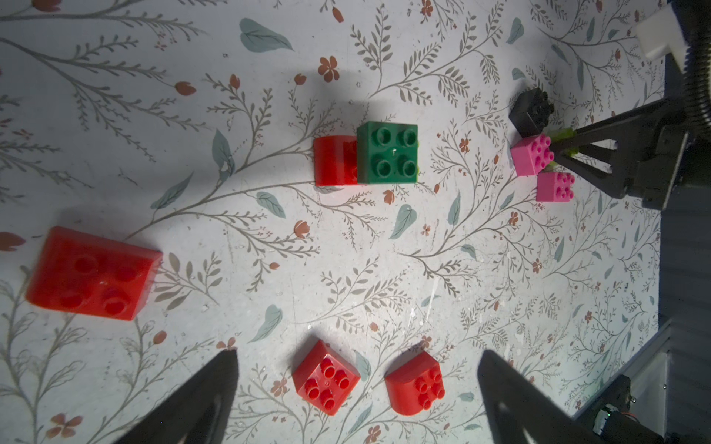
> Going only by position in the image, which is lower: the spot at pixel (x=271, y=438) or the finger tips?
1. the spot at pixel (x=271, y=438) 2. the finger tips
1
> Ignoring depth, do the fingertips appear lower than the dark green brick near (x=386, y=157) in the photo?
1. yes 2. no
1
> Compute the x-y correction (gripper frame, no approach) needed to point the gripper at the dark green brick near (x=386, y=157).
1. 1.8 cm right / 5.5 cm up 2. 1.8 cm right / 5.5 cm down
1
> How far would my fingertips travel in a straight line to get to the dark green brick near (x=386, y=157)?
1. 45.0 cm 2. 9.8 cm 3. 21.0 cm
2
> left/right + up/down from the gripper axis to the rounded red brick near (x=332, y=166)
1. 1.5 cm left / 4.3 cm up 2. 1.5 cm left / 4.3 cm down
1
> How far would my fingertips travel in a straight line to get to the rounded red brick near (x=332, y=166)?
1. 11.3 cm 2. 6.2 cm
1
